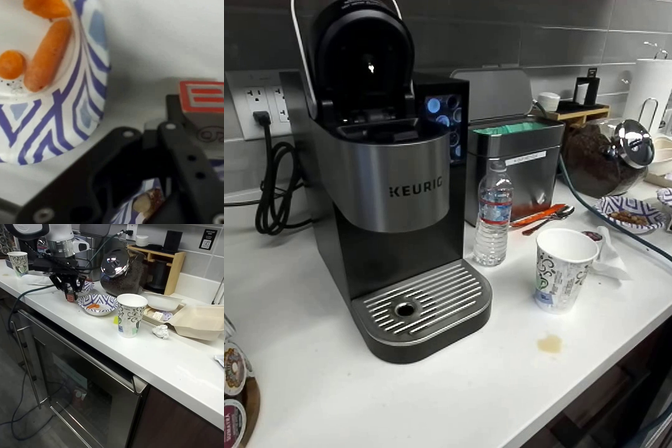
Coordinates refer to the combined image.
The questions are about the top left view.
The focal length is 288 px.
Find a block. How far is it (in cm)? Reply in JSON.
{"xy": [212, 114], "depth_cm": 13.9}
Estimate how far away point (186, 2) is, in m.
0.150
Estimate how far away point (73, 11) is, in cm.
14.7
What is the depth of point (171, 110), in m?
0.146
